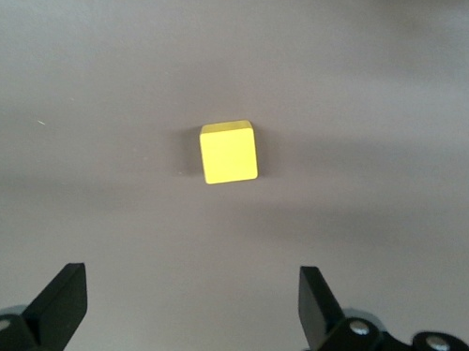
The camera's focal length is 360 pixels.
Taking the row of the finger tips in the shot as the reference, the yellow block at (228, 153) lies above it.
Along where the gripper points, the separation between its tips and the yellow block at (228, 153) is 178 millimeters.
